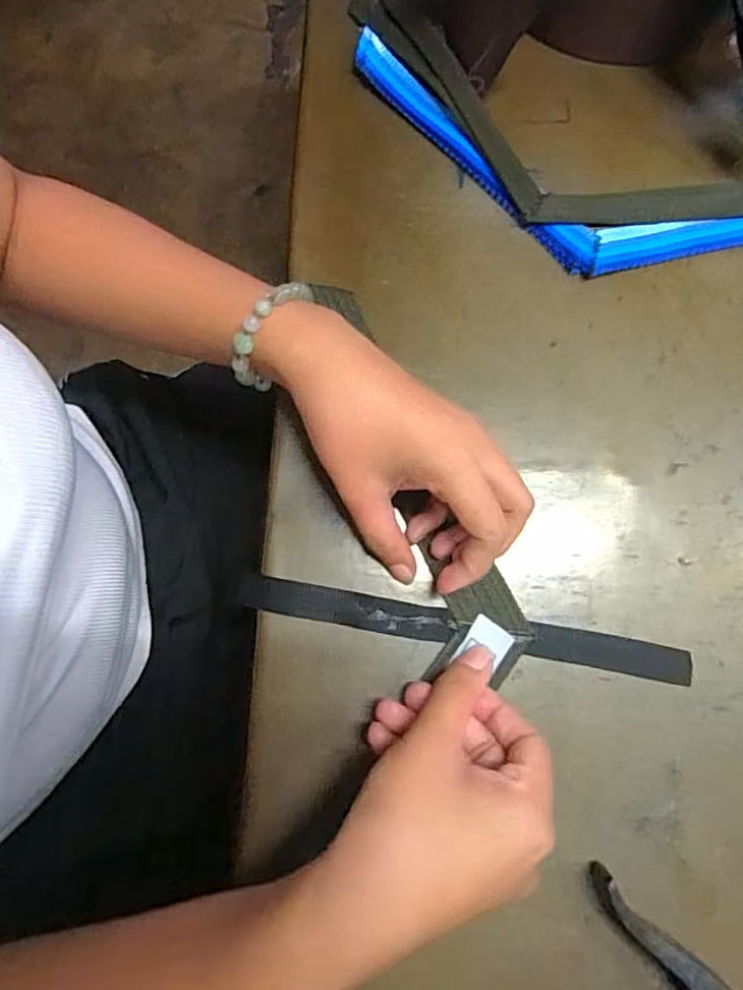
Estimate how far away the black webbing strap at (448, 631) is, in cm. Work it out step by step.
Edge pixels: (247, 594), (692, 668)
Actual span ≈ 22.3 cm
Span in pixels = √((692 - 247)² + (668 - 594)²) = 451 px
Focal length ≈ 590 px
Depth = focal length × actual span / span in pixels = 590 × 22.3 / 451 = 29.2 cm
